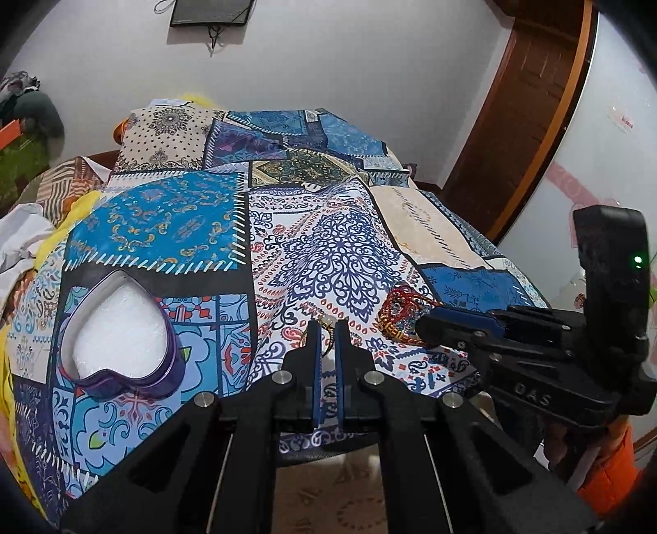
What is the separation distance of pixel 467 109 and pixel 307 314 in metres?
2.293

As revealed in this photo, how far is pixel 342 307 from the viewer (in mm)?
180

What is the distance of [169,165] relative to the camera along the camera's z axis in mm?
414

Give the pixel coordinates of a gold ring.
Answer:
[329, 327]

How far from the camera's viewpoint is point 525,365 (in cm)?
8.6

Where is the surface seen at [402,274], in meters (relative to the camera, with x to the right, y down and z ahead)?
(0.067, 0.008, 0.226)

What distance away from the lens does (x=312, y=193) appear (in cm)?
34.5

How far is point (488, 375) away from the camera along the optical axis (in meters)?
0.096

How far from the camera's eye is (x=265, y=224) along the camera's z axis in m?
0.286

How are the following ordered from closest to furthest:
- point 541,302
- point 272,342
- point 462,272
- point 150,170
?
point 272,342, point 462,272, point 541,302, point 150,170

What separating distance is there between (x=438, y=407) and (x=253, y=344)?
143 mm

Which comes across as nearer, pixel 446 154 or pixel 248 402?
pixel 248 402

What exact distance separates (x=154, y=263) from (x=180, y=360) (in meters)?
0.109

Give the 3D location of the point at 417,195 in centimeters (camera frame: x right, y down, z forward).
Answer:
(16.6, -13.0, 44.2)

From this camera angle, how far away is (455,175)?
191.9cm

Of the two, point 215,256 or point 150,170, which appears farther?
point 150,170

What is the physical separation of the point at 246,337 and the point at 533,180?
131.1cm

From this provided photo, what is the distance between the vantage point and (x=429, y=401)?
0.221ft
